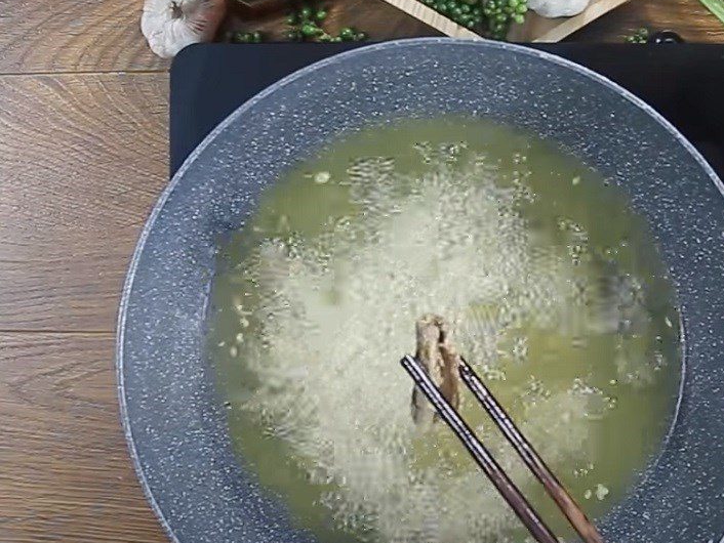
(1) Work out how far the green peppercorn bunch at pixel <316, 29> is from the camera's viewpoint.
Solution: 80.4cm
